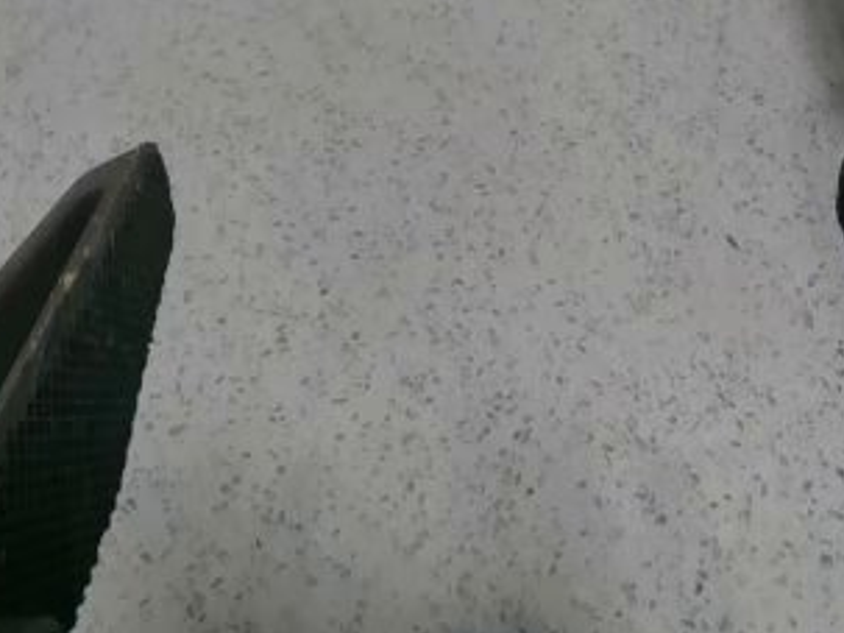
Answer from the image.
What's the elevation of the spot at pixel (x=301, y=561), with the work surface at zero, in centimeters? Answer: 0.0
